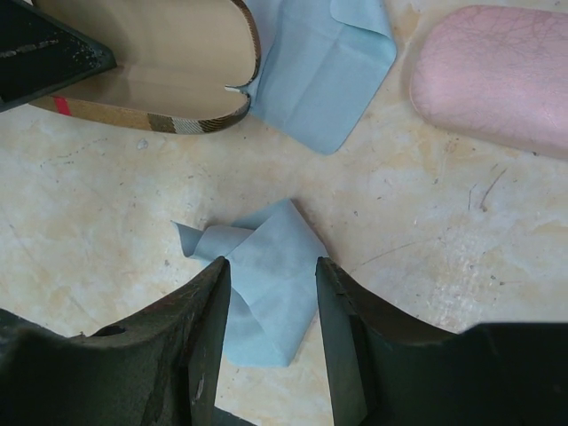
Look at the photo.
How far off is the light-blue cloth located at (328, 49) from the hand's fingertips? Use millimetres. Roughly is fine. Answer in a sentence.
From the end effector fingertips to the light-blue cloth located at (328, 49) it is 151 millimeters.
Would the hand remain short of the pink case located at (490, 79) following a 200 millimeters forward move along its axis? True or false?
false
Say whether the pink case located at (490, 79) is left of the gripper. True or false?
false
